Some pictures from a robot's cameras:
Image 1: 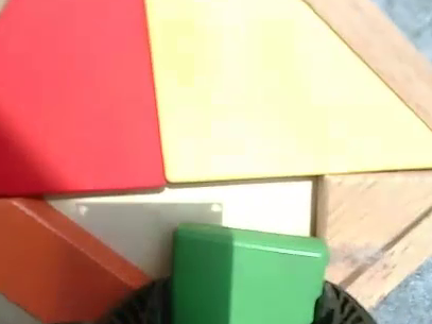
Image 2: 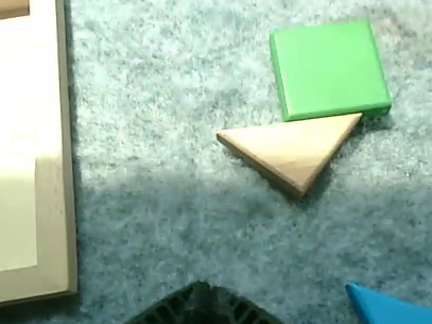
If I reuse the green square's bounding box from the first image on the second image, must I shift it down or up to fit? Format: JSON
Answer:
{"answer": "up"}
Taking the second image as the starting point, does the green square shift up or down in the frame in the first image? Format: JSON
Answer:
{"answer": "down"}
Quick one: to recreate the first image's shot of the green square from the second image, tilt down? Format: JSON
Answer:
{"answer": "no"}
